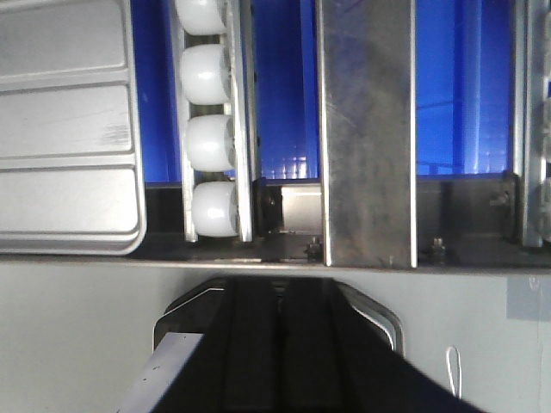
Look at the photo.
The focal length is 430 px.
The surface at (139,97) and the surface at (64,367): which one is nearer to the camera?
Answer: The surface at (139,97)
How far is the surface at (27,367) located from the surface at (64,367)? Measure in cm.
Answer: 10.7 cm
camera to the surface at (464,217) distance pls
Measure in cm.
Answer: 23.0 cm
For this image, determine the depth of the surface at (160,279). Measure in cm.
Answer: 100.5 cm
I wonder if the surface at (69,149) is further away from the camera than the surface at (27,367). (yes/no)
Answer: No
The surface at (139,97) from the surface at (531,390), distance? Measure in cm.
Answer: 96.8 cm
